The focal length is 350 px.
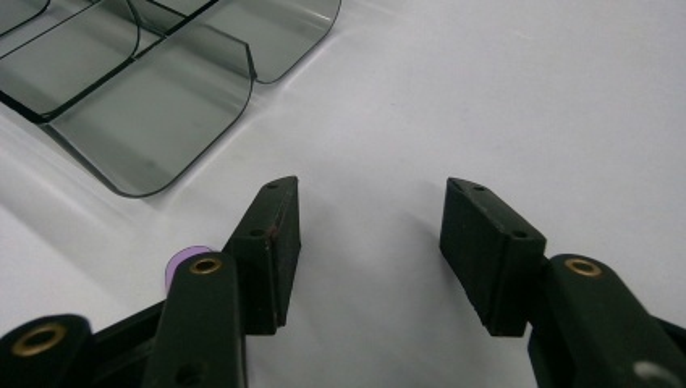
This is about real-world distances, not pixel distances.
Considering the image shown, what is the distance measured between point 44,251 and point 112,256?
0.83 inches

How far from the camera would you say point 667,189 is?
4.70 inches

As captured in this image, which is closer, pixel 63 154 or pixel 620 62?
pixel 63 154

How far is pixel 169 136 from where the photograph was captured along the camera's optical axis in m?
0.127

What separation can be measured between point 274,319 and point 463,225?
0.048 metres

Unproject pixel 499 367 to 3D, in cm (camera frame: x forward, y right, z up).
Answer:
(9.1, 4.1, -4.5)

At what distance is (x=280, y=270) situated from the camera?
7.0 centimetres

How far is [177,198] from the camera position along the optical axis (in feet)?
0.379

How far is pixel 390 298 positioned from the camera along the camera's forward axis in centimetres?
10.0

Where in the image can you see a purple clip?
(178, 261)

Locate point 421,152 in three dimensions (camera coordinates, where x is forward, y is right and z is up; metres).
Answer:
(0.126, 0.028, 0.015)

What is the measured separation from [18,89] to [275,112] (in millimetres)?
103

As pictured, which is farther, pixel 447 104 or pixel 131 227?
pixel 447 104

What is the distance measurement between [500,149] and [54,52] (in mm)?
186

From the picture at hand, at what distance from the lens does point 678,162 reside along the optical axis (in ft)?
0.410

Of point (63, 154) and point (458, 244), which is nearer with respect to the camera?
point (458, 244)

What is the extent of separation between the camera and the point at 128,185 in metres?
0.117

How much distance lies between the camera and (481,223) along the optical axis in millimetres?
75
